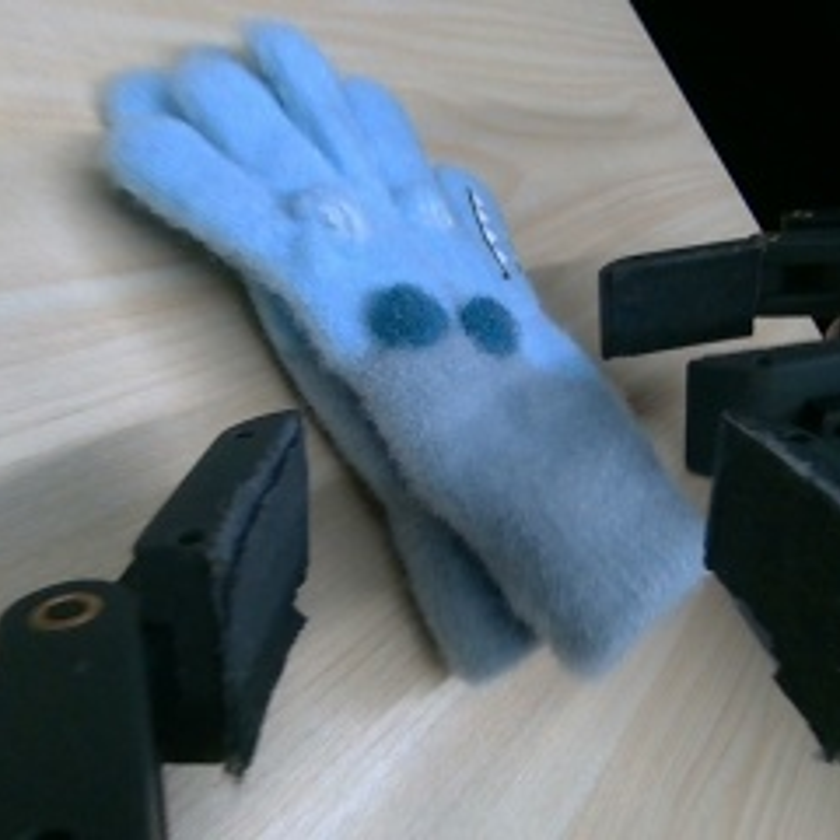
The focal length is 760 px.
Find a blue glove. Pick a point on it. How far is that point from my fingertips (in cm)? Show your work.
Where the fingertips would meet: at (509, 470), depth ≈ 11.4 cm
Blue glove: at (267, 152), depth ≈ 13.3 cm
Forward = object depth - fingertip depth = 13.3 - 11.4 = 1.9 cm
Right of the fingertips ≈ -4.1 cm
Down from the fingertips ≈ -5.5 cm
Distance = √(forward² + right² + down²) = √(1.9² + (-4.1)² + (-5.5)²) = 7.1 cm
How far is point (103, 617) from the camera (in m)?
0.06
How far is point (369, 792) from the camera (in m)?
0.12
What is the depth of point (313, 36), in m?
0.18
